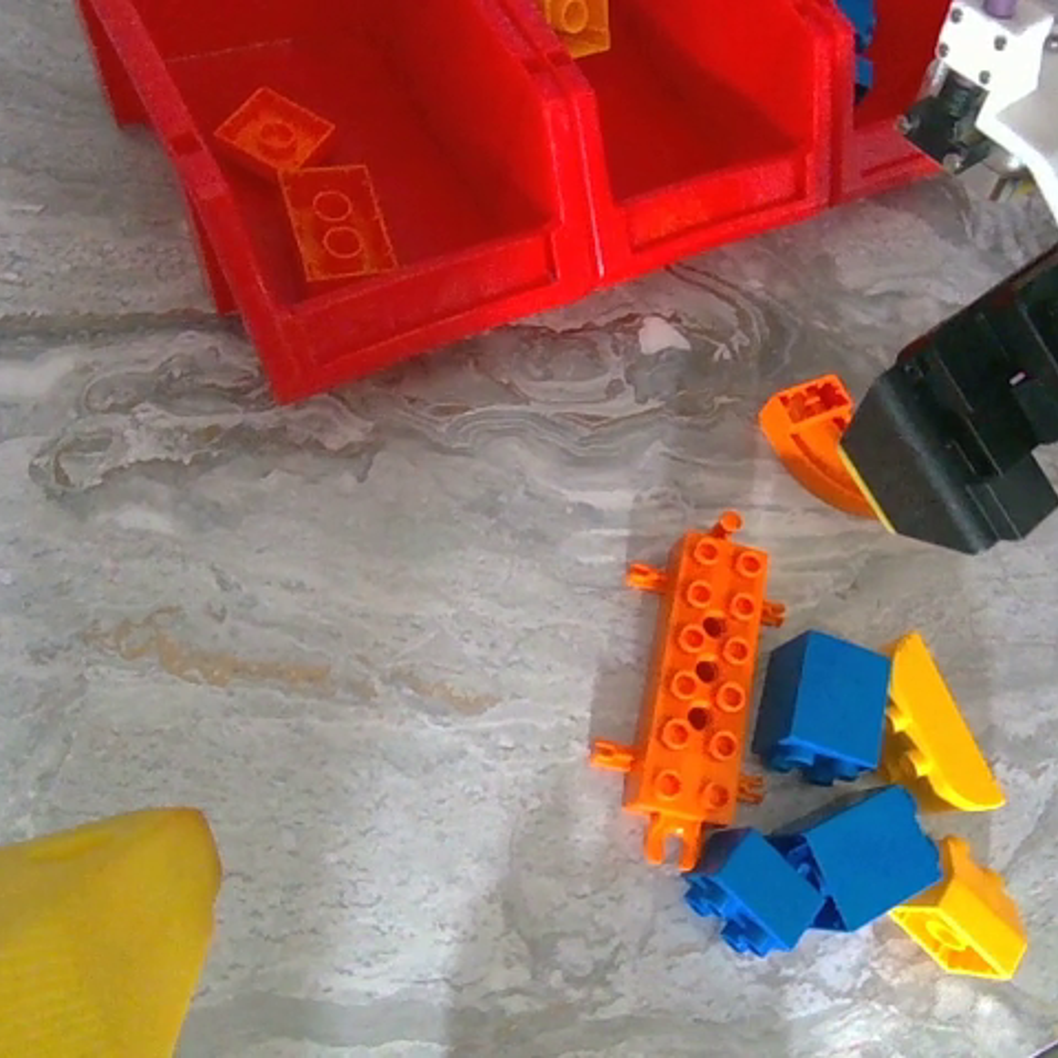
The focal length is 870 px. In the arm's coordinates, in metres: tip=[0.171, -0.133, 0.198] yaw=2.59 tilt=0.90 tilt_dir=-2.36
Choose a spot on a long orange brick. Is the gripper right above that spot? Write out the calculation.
Long orange brick: pixel (706, 697)
Where the gripper would land: (465, 891)
Gap right in the picture ≈ 0.072 m
Gap up in the picture ≈ 0.058 m
Picture right, in the arm's axes = (cos(yaw), sin(yaw)) = (cos(2.59), sin(2.59)) = (-0.852, 0.524)
Picture up, in the arm's axes = (-sin(yaw), cos(yaw)) = (-0.524, -0.852)
Move = gap right * picture right + gap up * picture up = 0.072 * (-0.852, 0.524) + 0.058 * (-0.524, -0.852) = (-0.092, -0.012) m
New position = tip + move = (0.171, -0.133) + (-0.092, -0.012) = (0.079, -0.145) m
Distance to move = sqrt((-0.092)^2 + (-0.012)^2) = 0.093 m
Lined up (within 0.02 m)? 0.093 >= 0.02, so no
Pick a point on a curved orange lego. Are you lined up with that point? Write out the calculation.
Curved orange lego: pixel (807, 433)
Where the gripper would land: (465, 891)
Gap right in the picture ≈ 0.114 m
Gap up in the picture ≈ 0.160 m
Picture right, in the arm's axes = (cos(yaw), sin(yaw)) = (cos(2.59), sin(2.59)) = (-0.852, 0.524)
Picture up, in the arm's axes = (-sin(yaw), cos(yaw)) = (-0.524, -0.852)
Move = gap right * picture right + gap up * picture up = 0.114 * (-0.852, 0.524) + 0.160 * (-0.524, -0.852) = (-0.181, -0.077) m
New position = tip + move = (0.171, -0.133) + (-0.181, -0.077) = (-0.010, -0.210) m
Distance to move = sqrt((-0.181)^2 + (-0.077)^2) = 0.197 m
Lined up (within 0.02 m)? 0.197 >= 0.02, so no
